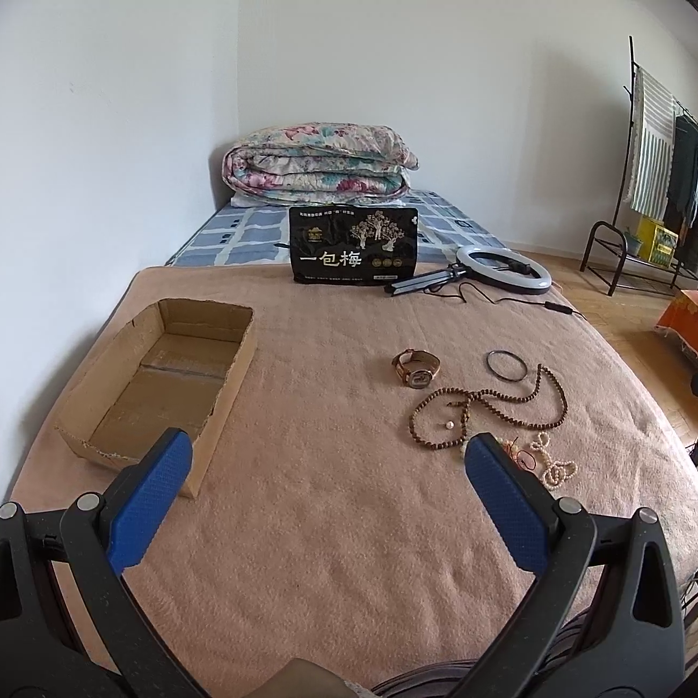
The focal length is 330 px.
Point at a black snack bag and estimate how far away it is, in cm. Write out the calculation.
Position in the image: (337, 243)
Edges: (290, 243), (416, 245)
Apparent size = √((416 - 290)² + (245 - 243)²) = 126 px
Actual size ≈ 23.4 cm
Depth = focal length × actual size / apparent size = 330 × 23.4 / 126 = 61.3 cm
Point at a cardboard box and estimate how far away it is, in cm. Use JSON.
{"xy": [176, 366], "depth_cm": 41.7}
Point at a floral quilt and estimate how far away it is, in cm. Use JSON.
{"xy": [307, 163], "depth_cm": 111.0}
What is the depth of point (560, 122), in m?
1.278
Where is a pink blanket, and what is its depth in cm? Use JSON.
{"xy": [337, 544], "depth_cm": 25.1}
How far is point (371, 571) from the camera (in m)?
0.228
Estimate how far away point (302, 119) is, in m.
1.368
